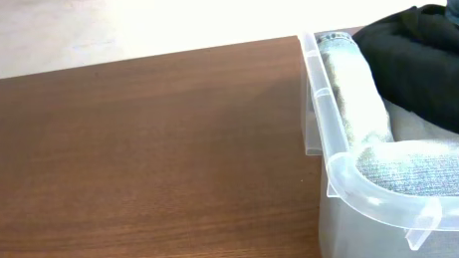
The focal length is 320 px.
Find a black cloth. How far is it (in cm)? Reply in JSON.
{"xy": [437, 64], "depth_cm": 21.4}
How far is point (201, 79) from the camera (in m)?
0.503
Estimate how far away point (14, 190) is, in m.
0.372
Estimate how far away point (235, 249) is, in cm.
27.2
